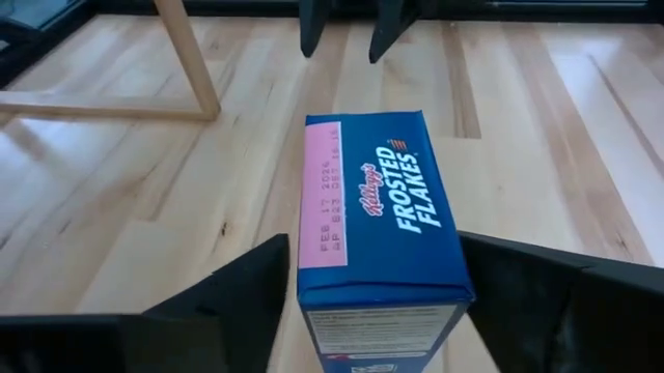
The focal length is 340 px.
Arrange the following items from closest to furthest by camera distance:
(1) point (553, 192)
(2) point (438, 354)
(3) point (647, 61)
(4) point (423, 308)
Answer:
(4) point (423, 308)
(2) point (438, 354)
(1) point (553, 192)
(3) point (647, 61)

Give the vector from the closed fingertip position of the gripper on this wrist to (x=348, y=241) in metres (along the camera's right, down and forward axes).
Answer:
(-0.007, -0.006, -0.025)

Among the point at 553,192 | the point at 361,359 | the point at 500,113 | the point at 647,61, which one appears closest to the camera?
the point at 361,359

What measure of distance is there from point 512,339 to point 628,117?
35.2 centimetres

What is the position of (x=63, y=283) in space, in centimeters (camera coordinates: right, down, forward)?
(-19.2, 6.6, 23.4)

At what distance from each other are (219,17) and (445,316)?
1.761ft

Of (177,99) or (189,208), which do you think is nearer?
(189,208)

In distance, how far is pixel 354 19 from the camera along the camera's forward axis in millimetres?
461

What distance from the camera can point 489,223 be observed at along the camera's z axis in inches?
9.77

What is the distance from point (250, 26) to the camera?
0.468m

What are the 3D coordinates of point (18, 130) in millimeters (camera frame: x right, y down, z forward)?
(-327, -62, 343)

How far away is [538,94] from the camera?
0.343 meters

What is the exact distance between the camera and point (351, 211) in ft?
0.294

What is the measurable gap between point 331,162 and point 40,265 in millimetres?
266

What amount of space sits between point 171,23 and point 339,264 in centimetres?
26.3

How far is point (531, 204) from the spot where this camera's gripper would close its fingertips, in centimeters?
20.4

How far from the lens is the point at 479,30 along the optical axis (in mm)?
432

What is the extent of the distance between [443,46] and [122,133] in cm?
37.5

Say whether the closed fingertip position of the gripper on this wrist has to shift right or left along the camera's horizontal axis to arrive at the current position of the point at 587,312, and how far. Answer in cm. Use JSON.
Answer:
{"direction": "right", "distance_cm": 3.2}

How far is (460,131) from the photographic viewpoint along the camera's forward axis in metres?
0.314

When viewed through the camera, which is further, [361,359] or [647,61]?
[647,61]

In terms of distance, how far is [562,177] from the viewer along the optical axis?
272 mm

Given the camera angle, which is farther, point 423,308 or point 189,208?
point 189,208

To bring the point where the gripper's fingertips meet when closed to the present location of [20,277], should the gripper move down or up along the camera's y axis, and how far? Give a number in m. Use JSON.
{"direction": "down", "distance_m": 0.044}

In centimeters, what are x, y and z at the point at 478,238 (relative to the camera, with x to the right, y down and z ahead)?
(3.9, 1.3, 9.1)

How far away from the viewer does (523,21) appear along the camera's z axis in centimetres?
43.8

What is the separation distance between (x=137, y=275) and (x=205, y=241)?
5.0cm
